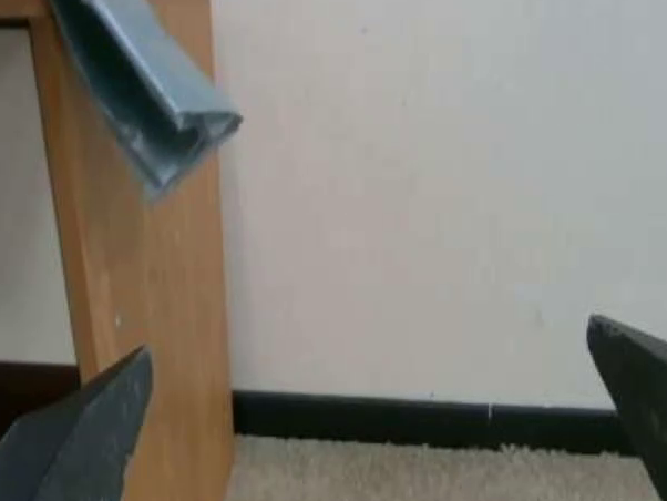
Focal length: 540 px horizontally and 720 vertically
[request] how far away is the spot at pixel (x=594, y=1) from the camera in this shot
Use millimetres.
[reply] About 612 mm
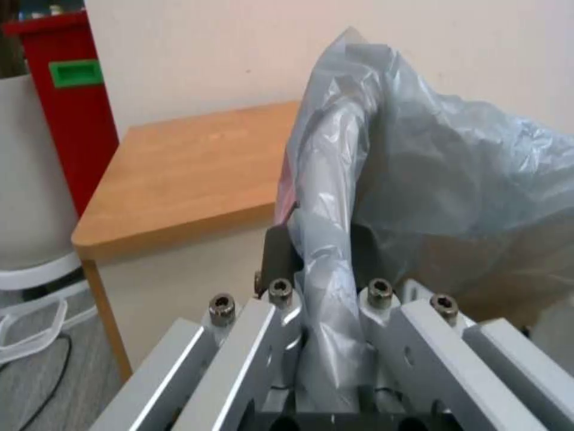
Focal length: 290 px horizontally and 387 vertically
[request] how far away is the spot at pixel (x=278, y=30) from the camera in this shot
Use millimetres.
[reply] About 589 mm
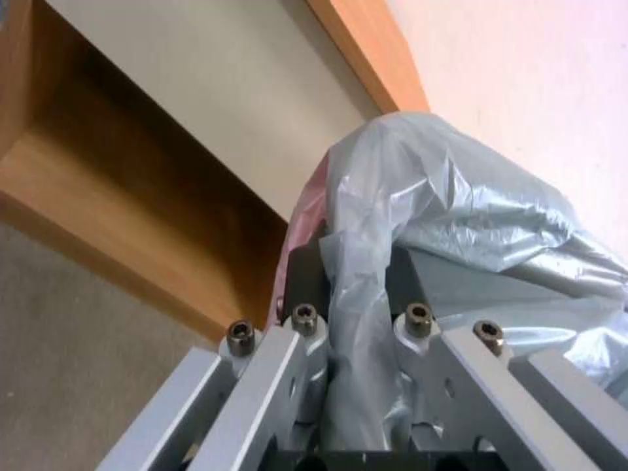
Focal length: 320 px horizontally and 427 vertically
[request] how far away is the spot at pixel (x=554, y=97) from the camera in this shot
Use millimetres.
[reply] About 660 mm
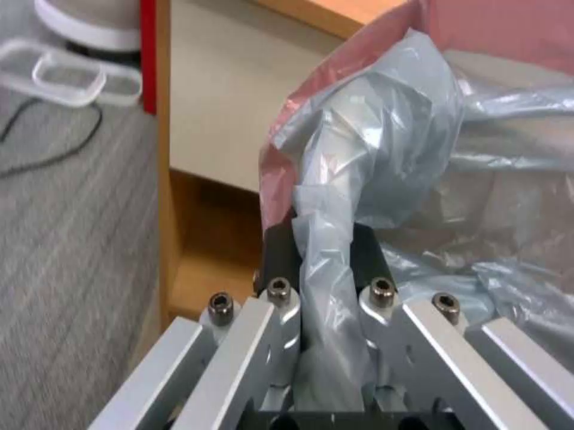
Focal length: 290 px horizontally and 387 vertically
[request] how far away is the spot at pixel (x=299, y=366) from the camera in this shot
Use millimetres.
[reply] About 93 mm
